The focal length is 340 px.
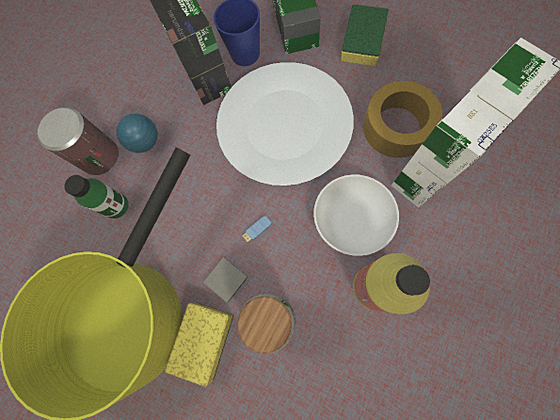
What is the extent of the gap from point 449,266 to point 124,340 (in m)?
0.51

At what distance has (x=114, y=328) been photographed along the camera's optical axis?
522 mm

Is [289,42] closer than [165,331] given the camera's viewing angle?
No

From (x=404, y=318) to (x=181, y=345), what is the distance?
0.33 meters

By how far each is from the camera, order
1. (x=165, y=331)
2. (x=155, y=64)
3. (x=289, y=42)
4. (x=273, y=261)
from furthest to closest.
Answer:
(x=155, y=64), (x=289, y=42), (x=273, y=261), (x=165, y=331)

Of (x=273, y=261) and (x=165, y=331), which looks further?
(x=273, y=261)

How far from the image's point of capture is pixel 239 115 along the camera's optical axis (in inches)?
23.71

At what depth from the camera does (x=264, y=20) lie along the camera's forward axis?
66.5 cm

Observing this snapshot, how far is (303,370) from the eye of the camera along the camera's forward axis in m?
0.49

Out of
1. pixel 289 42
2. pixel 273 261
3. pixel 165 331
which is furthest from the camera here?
pixel 289 42

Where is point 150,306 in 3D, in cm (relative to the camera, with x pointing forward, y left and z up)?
(41.8, 16.3, -12.1)

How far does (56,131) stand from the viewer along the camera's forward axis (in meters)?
0.50

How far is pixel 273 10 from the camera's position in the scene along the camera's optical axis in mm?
669

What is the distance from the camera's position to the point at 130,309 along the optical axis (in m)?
0.53

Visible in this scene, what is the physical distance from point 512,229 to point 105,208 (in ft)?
2.09

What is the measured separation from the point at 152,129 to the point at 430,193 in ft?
1.49

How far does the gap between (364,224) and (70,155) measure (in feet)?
1.56

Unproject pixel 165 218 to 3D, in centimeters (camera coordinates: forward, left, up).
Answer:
(56.9, 19.6, -1.4)

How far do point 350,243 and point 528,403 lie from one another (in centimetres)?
31.7

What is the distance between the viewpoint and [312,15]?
1.890 feet

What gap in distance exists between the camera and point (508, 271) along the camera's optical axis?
511mm

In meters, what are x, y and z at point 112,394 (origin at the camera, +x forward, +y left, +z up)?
(0.483, 0.244, -0.268)
